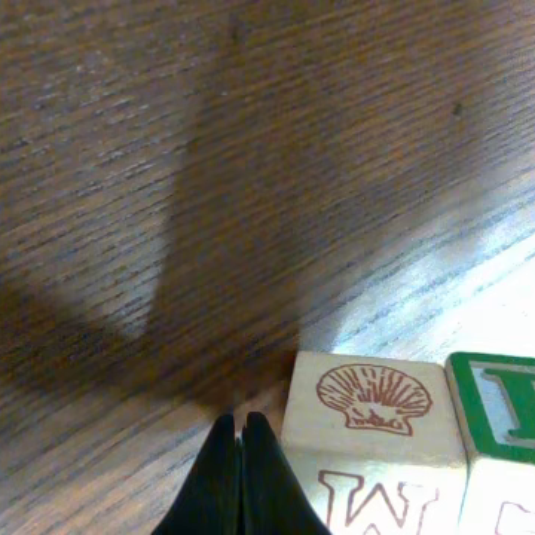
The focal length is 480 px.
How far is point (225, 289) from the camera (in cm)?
9.2
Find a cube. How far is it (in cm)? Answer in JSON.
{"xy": [372, 445], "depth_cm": 8.1}
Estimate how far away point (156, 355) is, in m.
0.089
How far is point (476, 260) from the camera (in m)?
0.136
